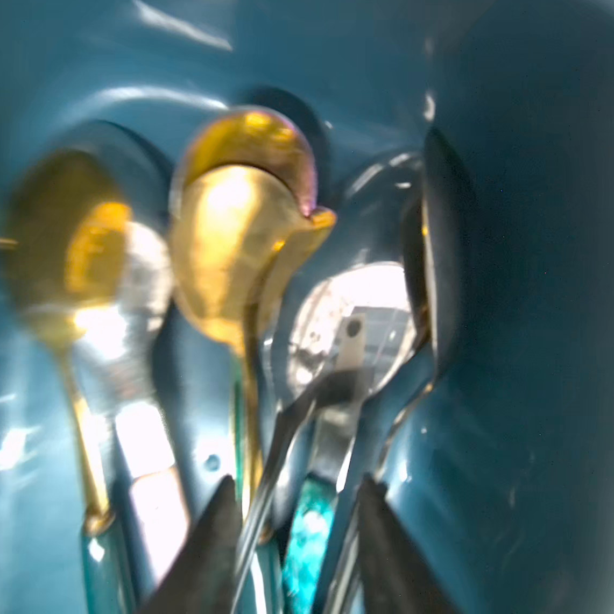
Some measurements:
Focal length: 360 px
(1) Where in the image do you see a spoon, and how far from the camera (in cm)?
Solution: (356, 318), 9.6 centimeters
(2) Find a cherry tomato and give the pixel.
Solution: I don't see any cherry tomato in this image.
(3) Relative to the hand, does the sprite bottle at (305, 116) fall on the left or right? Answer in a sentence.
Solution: I can't see the sprite bottle here.
